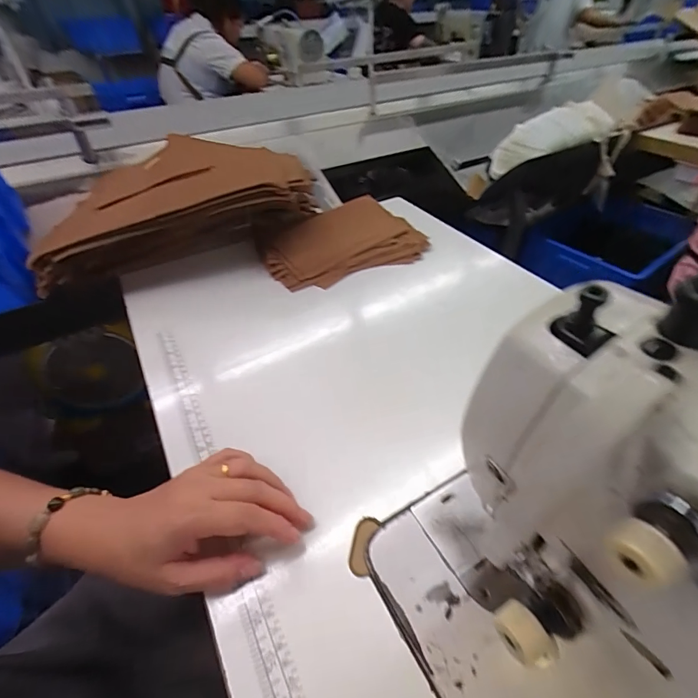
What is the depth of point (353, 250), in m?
0.589
